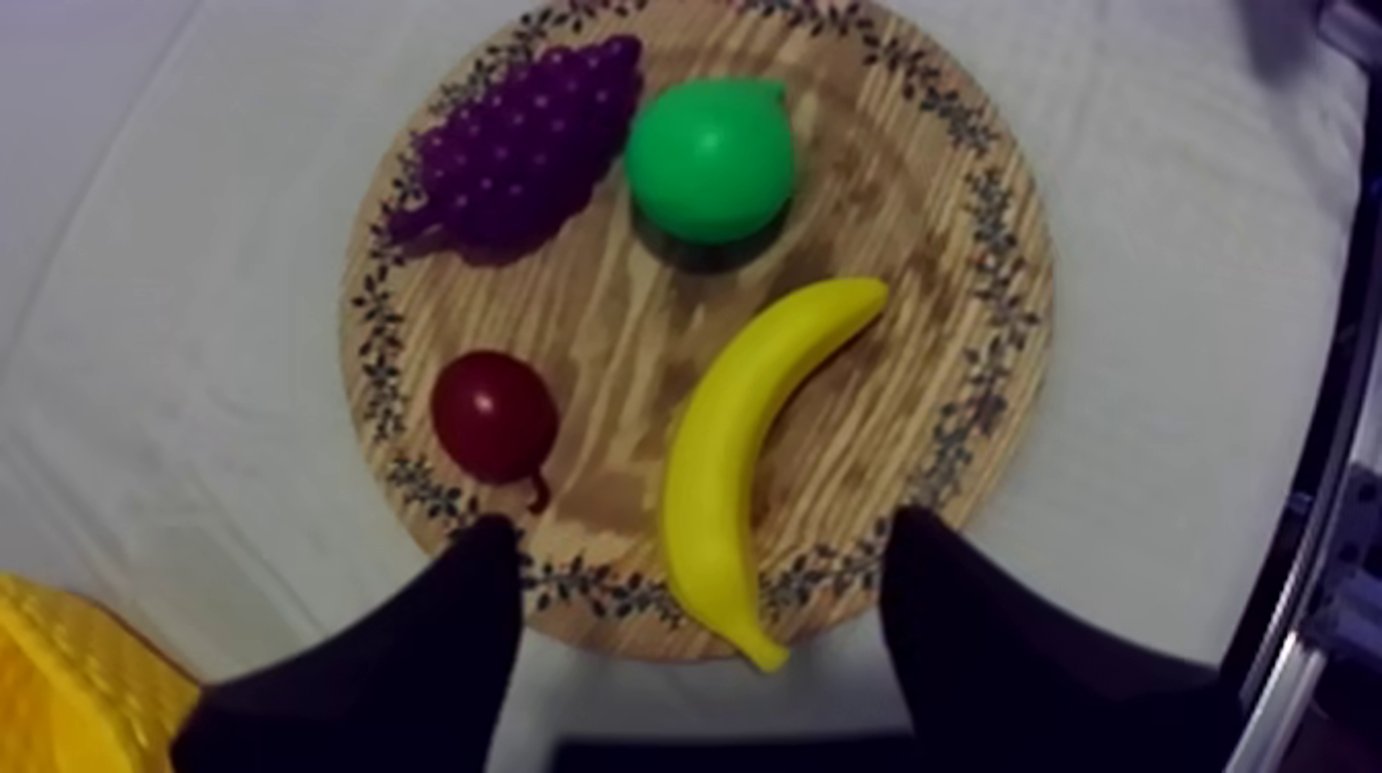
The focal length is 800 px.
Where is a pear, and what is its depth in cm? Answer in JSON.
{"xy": [710, 155], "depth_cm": 30.2}
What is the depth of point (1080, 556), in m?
0.302
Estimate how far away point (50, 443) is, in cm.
41.2
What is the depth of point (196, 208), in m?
0.421
